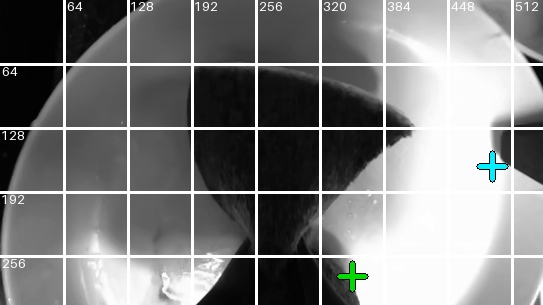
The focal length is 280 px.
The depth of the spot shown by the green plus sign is 4.5 inches.
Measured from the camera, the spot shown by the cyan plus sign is 4.3 inches away.
